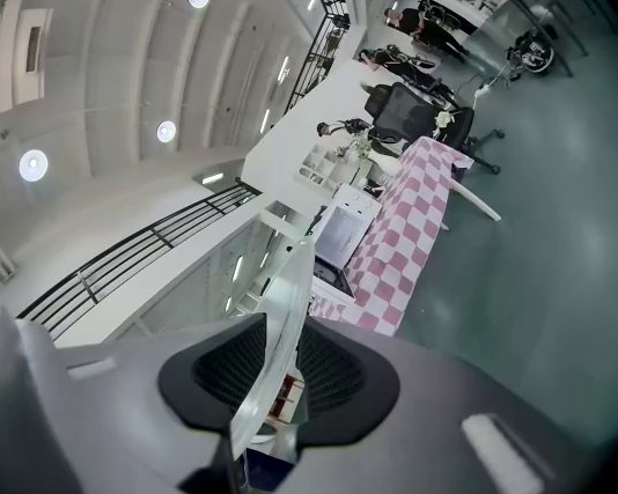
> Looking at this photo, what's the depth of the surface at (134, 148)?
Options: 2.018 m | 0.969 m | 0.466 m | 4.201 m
2.018 m
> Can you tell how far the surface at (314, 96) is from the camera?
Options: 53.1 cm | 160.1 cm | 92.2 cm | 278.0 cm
278.0 cm
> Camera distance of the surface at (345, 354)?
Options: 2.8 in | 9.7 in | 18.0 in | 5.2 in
2.8 in
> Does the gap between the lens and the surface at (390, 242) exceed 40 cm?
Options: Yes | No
Yes
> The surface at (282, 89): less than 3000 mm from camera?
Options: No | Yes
No
